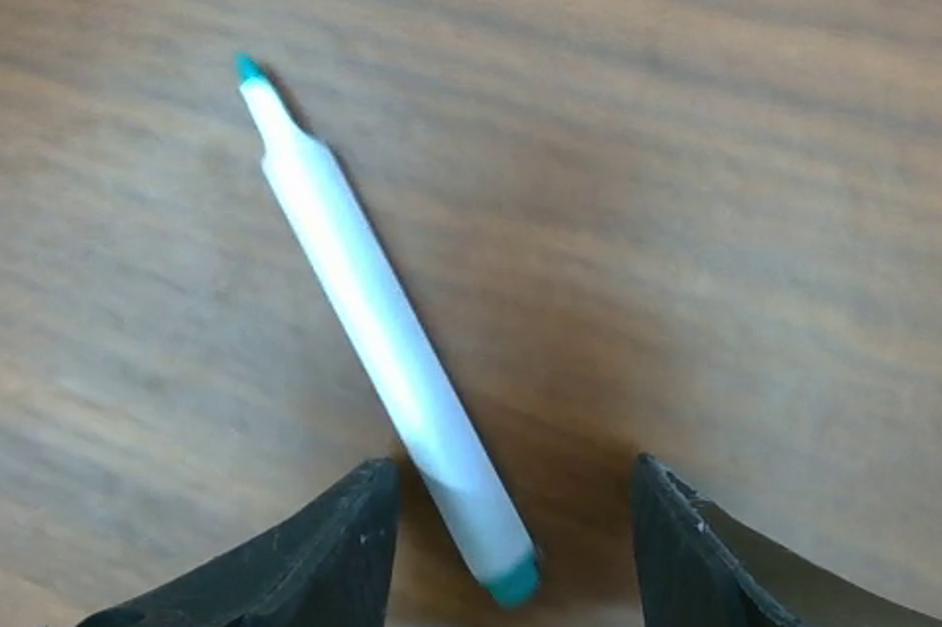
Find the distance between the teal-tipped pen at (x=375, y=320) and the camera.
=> It's about 14.2cm away.
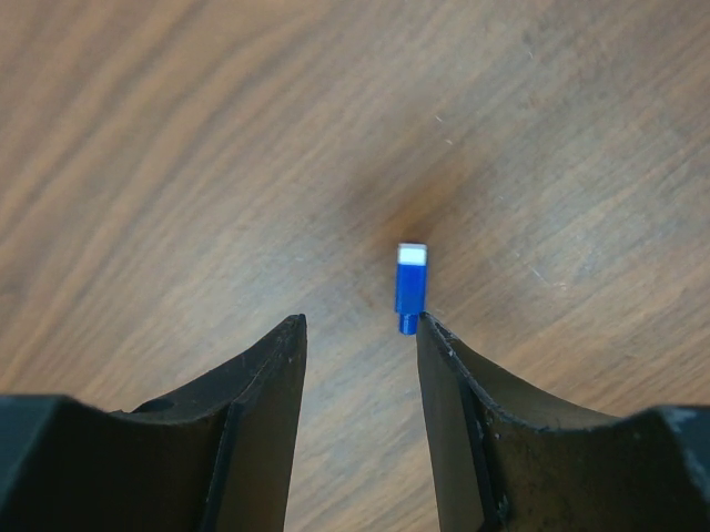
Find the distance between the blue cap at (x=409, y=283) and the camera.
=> It's about 18.8cm away.
